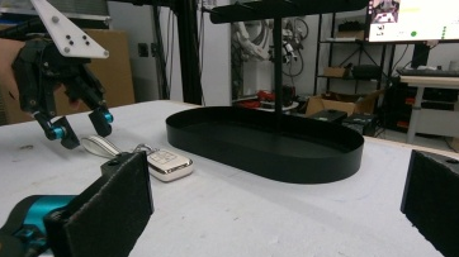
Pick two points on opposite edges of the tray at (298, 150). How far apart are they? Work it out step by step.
Real span ≈ 25.2 cm
Edge pixels: (167, 129), (360, 160)
Span in the image = √((360 - 167)² + (160 - 129)²) = 195 px
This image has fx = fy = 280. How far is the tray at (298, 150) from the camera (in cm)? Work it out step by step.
Depth = focal length × real span / span in the image = 280 × 25.2 / 195 = 36.2 cm
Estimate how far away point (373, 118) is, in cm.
182.2
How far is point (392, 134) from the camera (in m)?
2.66
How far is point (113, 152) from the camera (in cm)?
35.0
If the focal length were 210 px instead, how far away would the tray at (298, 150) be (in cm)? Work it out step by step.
Depth = focal length × real span / span in the image = 210 × 25.2 / 195 = 27.1 cm
